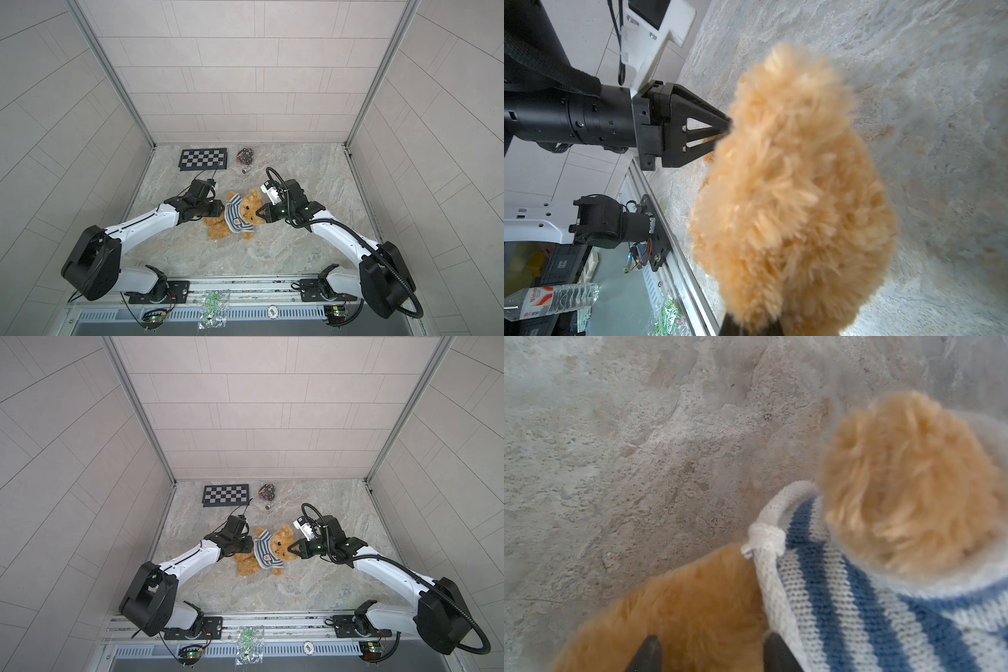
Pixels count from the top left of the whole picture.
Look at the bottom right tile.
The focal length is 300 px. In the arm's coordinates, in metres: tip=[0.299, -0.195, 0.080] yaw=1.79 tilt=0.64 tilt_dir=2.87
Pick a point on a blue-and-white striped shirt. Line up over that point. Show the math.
Blue-and-white striped shirt: pixel (901, 634)
Going straight down, the gripper lands at: (705, 646)
Gap right in the image ≈ 0.062 m
Gap up in the image ≈ 0.003 m
Image right, in the arm's axes = (cos(yaw), sin(yaw)) = (cos(1.79), sin(1.79)) = (-0.217, 0.976)
Image up, in the arm's axes = (-sin(yaw), cos(yaw)) = (-0.976, -0.217)
Move = gap right × image right + gap up × image up = 0.062 × (-0.217, 0.976) + 0.003 × (-0.976, -0.217) = (-0.016, 0.060) m
New position = tip + move = (0.299, -0.195) + (-0.016, 0.060) = (0.283, -0.135) m
Length of the move = √((-0.016)² + 0.060²) = 0.062 m
Lined up already (within 0.02 m)? 0.062 ≥ 0.02, so no
